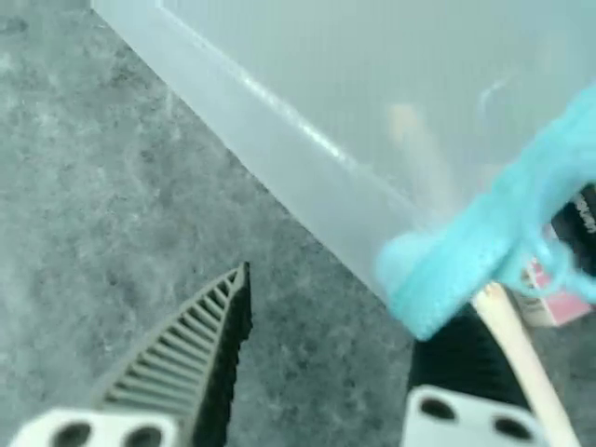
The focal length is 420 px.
By how much does the camera's distance to the spot at 350,315 exceed its distance to the spot at 434,376?
Answer:
~0.067 m.
How far is the spot at 309,327 from where the picture was taken?
Answer:
~0.149 m.
Under 0.3 m from the camera, the spot at 212,229? Write 1 for yes and 0 for no.
Answer:
1
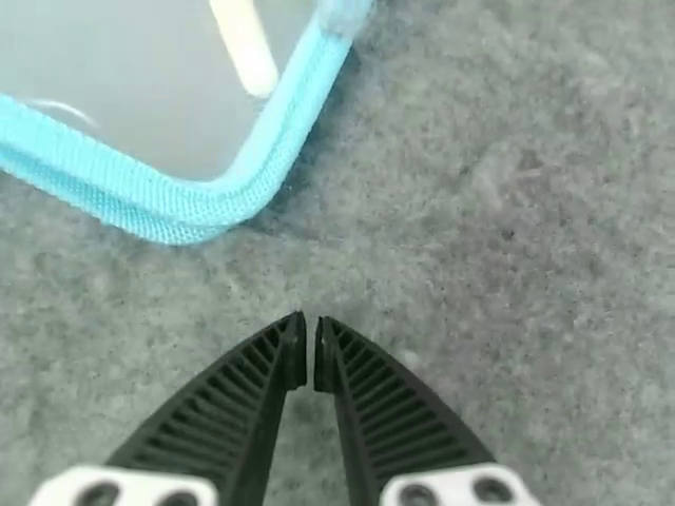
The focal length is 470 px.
By how much does the camera's distance to the spot at 351,15 exceed its distance to the spot at 302,322?
Answer:
~0.027 m.
How far is the spot at 575,162 from where the picture was taken?
Answer:
~0.158 m.
Under 0.31 m from the camera, the spot at 195,369? Write 1 for yes and 0 for no.
Answer:
1
